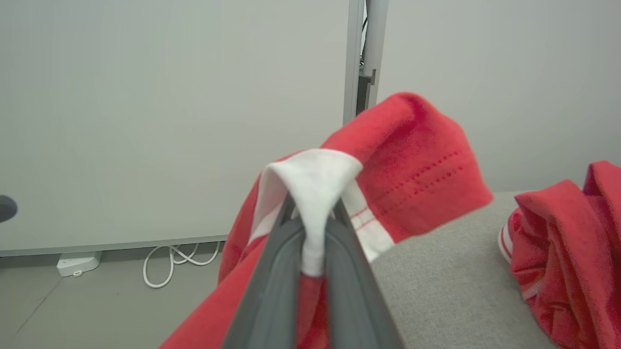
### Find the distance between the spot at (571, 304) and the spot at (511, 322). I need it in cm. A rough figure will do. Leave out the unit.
5

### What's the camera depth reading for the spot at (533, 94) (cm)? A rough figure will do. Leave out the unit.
65

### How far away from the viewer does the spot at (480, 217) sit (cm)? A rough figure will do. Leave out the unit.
36

